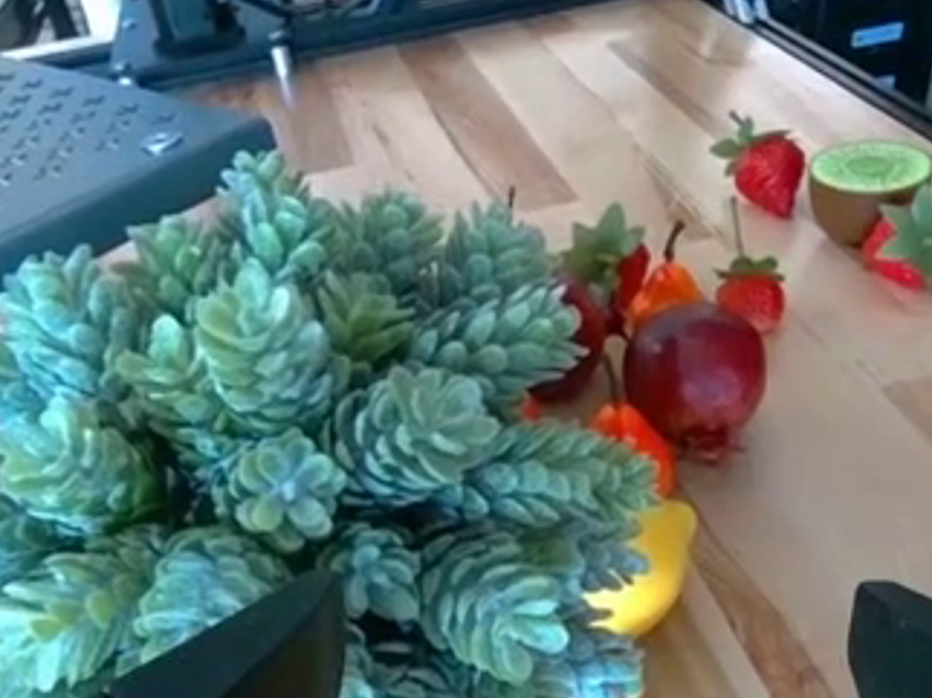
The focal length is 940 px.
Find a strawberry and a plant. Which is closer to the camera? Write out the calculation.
Strawberry: pixel (765, 166), depth ≈ 44.2 cm
Plant: pixel (238, 395), depth ≈ 14.5 cm
Depths: 14.5 < 44.2
Closer to the camera: plant
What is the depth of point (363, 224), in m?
0.182
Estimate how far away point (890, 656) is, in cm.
9.8
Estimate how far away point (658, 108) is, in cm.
56.9
